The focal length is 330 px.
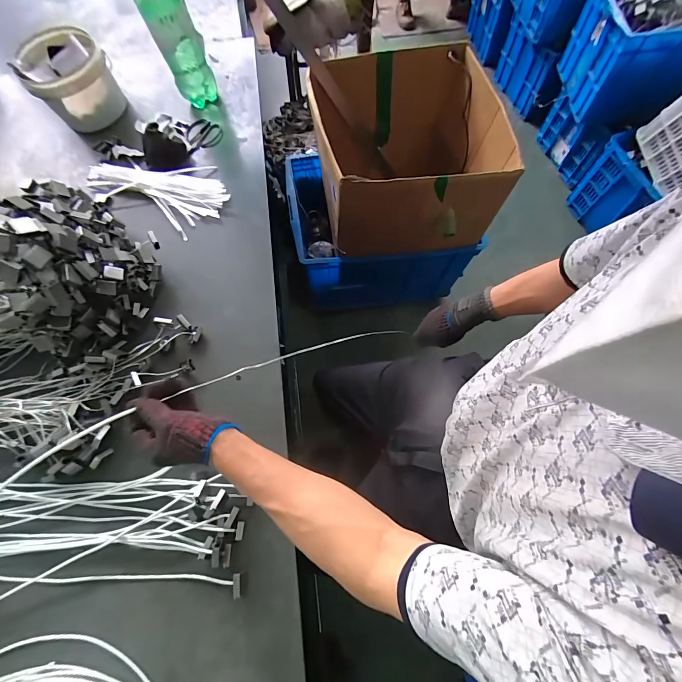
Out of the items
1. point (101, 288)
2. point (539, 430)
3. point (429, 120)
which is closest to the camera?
point (539, 430)

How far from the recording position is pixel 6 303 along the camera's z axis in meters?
0.529

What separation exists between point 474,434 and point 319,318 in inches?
42.24

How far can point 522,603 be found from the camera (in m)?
0.219

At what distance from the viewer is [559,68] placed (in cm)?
121.6

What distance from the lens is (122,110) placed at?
2.853 ft

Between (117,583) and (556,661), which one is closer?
(556,661)

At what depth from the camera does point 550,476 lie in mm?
248

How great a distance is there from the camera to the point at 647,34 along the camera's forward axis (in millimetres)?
900

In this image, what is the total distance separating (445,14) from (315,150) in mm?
1083

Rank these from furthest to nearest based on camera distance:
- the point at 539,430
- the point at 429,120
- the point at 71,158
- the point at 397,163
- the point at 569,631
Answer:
1. the point at 397,163
2. the point at 429,120
3. the point at 71,158
4. the point at 539,430
5. the point at 569,631

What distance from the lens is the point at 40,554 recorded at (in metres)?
0.548

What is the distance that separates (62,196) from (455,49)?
3.159ft

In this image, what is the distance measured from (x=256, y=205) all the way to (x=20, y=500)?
0.750 meters

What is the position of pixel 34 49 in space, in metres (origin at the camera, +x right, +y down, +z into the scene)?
(-0.722, -0.686, 0.768)

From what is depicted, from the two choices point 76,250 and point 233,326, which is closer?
point 76,250

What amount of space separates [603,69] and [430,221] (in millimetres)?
792

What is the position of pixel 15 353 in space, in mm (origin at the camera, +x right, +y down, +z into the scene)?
(-631, 24, 631)

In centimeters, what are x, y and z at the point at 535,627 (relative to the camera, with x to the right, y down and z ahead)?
(12.2, 17.9, 20.4)

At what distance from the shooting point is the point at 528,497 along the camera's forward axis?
0.266m

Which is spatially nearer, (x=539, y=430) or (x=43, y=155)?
(x=539, y=430)

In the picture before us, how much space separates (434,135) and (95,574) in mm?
1389

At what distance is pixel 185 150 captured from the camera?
820 mm
